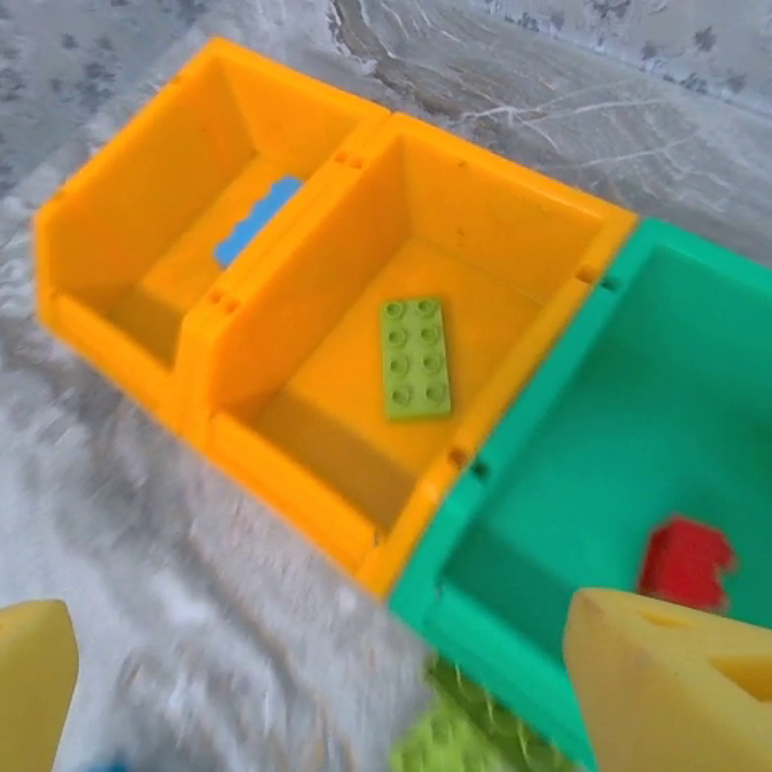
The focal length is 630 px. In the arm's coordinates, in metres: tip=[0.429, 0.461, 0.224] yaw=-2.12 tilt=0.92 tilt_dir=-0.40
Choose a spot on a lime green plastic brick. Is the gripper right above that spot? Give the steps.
Lime green plastic brick: pixel (415, 359)
Going straight down, the gripper lands at: (409, 674)
Gap right in the image ≈ 0.015 m
Gap up in the image ≈ 0.142 m
Image right, in the arm's axes = (cos(yaw), sin(yaw)) = (cos(-2.12), sin(-2.12)) = (-0.522, -0.853)
Image up, in the arm's axes = (-sin(yaw), cos(yaw)) = (0.853, -0.522)
Move = gap right × image right + gap up × image up = 0.015 × (-0.522, -0.853) + 0.142 × (0.853, -0.522) = (0.113, -0.087) m
Goal = tip + move = (0.429, 0.461) + (0.113, -0.087) = (0.542, 0.374) m
Length of the move = √(0.113² + (-0.087)²) = 0.143 m
Lined up (within 0.02 m)? 0.143 ≥ 0.02, so no
